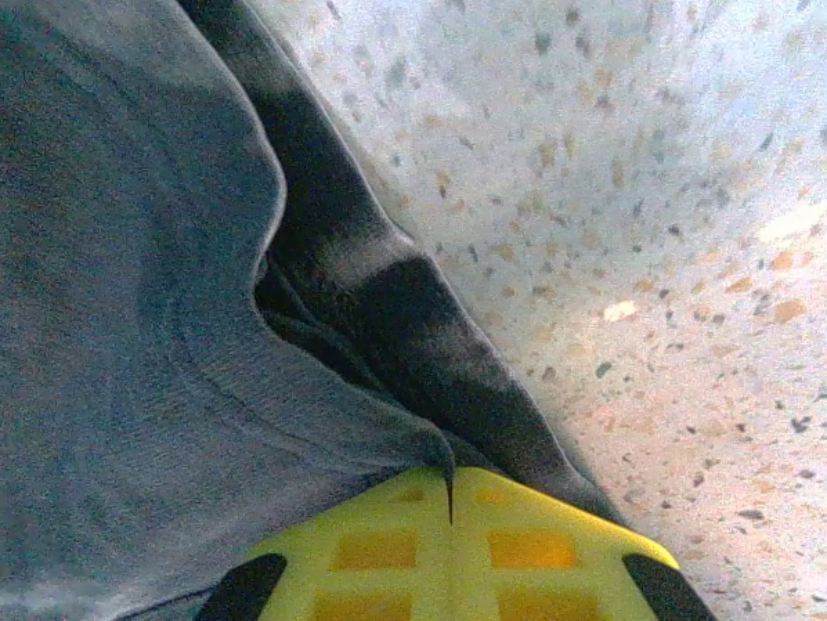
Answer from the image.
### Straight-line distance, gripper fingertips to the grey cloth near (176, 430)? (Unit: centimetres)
5.2 centimeters

